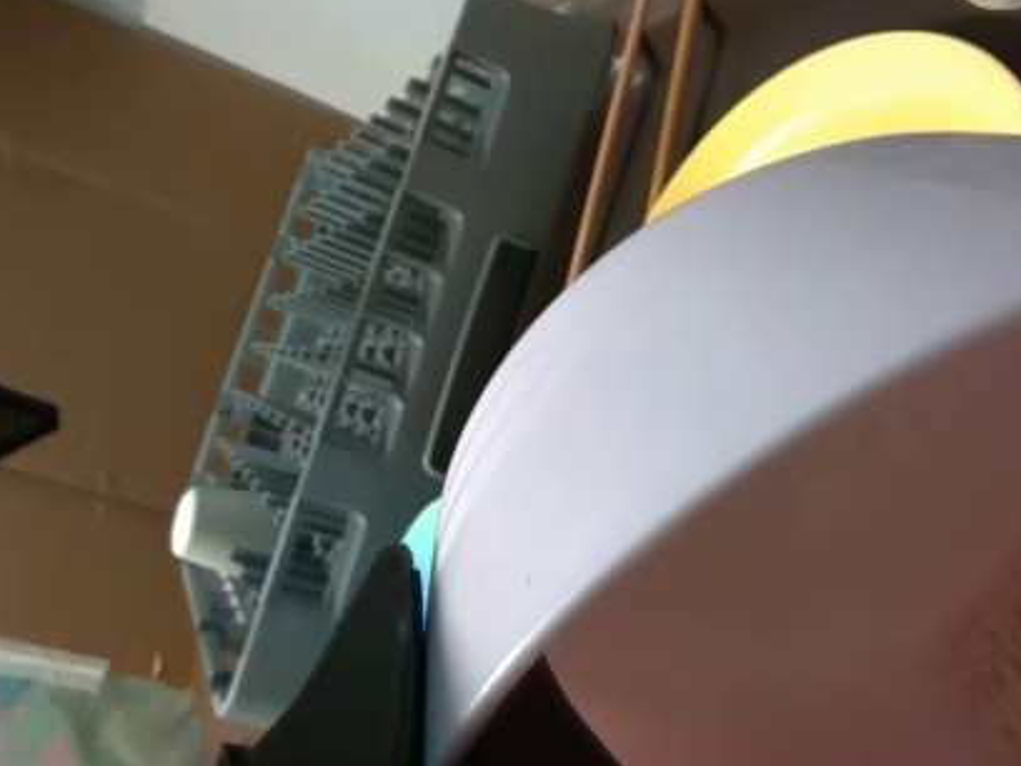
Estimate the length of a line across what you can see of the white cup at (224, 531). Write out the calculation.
Physical size ≈ 6.2 cm
Opposite edges: (217, 570), (233, 491)
Size in the image = sqrt((233 - 217)^2 + (570 - 491)^2) = 81 px
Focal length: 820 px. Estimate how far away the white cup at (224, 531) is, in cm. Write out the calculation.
Distance = focal length * physical size / size in the image = 820 * 6.2 / 81 = 62.8 cm
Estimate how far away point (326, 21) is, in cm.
93.9
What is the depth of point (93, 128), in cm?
105.0
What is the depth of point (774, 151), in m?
0.320
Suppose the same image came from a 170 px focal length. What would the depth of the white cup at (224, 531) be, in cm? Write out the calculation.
Distance = focal length * physical size / size in the image = 170 * 6.2 / 81 = 13.0 cm
